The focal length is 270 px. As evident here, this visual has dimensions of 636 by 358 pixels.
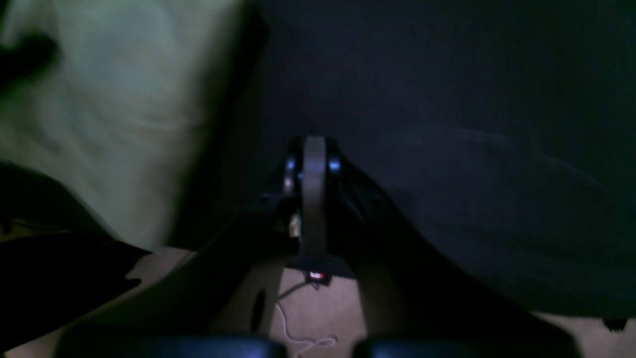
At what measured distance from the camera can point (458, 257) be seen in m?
0.195

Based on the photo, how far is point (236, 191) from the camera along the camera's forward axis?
0.228 m

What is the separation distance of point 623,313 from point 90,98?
1.443 feet

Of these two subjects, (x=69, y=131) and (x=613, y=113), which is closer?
(x=613, y=113)

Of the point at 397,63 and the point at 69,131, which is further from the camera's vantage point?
the point at 69,131

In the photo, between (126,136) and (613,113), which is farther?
(126,136)

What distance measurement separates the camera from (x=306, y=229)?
0.309 ft

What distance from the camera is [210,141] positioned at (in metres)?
0.225

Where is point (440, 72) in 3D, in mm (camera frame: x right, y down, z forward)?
(79, -69, 175)

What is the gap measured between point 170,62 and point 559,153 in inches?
11.07

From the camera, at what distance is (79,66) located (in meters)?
0.234

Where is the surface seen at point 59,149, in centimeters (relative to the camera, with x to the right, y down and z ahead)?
(-25.0, -2.9, 25.9)

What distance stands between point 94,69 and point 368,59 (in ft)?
0.760

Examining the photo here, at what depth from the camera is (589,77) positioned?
0.517 feet

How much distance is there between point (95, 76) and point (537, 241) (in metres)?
0.367

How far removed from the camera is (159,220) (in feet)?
0.813

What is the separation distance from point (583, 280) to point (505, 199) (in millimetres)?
75

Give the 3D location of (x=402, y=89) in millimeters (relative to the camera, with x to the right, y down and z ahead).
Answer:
(56, -60, 182)

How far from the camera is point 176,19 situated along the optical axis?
20.4 centimetres

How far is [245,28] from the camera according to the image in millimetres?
199

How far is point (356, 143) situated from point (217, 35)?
0.425ft
